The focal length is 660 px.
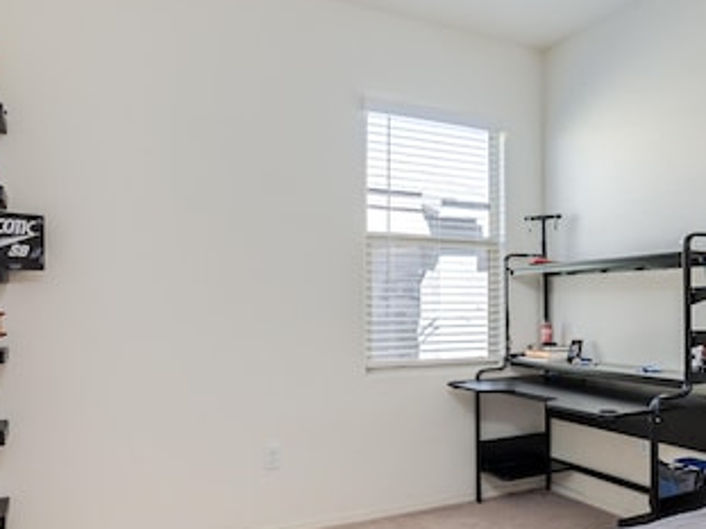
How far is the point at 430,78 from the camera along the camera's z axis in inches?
151

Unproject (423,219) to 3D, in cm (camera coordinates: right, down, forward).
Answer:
(43, -26, 382)

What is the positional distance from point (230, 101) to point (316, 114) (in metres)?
0.43

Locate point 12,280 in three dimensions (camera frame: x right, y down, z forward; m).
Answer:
(-1.38, 0.08, 3.09)

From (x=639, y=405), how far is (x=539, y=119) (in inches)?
79.6

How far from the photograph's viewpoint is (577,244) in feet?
12.3

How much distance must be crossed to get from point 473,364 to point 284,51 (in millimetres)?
2016

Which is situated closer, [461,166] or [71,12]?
[71,12]

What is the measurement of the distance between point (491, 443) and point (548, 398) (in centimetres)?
82

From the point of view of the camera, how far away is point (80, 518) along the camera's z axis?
3.12m

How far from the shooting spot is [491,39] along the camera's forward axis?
3992 mm

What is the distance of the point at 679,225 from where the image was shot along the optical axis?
9.94 ft

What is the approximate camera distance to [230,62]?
11.3ft

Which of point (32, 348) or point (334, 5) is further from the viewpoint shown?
point (334, 5)

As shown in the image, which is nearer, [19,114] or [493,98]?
[19,114]

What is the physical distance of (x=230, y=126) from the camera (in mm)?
3435

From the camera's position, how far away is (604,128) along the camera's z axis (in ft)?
11.7

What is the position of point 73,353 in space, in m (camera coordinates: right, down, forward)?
(-1.18, 0.40, 3.15)

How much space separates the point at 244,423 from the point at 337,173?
137cm

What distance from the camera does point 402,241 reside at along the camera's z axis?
376 centimetres

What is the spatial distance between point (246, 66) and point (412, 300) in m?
1.49
